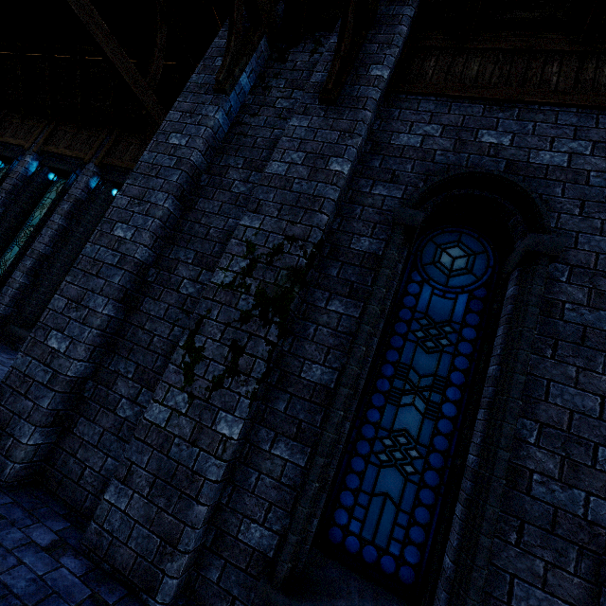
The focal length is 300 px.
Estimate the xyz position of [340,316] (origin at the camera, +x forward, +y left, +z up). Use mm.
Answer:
(3158, -390, -143)

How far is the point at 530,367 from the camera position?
104 inches

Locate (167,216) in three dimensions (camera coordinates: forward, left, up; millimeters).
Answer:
(3893, 1746, 1113)

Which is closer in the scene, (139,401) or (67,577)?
(67,577)

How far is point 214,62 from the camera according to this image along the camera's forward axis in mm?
4555

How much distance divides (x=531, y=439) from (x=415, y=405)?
97 cm

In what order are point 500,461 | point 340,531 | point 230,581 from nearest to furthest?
1. point 500,461
2. point 230,581
3. point 340,531

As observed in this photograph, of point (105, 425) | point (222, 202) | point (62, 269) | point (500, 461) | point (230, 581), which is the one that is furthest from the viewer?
point (62, 269)

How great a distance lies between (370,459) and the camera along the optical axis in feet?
10.1

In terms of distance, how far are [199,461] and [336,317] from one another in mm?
1850

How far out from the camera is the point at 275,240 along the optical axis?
3.29 metres

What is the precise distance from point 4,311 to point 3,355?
5.12 ft

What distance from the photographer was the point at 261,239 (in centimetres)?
334

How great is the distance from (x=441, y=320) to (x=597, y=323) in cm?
126

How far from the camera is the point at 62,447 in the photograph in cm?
333

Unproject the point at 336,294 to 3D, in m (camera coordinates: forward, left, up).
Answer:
(3.25, -0.36, 0.09)

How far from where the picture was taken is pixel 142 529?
2.61 m

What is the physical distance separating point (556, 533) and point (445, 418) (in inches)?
41.9

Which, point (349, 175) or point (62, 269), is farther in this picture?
point (62, 269)

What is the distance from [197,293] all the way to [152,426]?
1.50 meters

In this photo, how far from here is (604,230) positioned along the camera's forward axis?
9.50 feet

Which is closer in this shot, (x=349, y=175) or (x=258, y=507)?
(x=258, y=507)

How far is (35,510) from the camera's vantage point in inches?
114
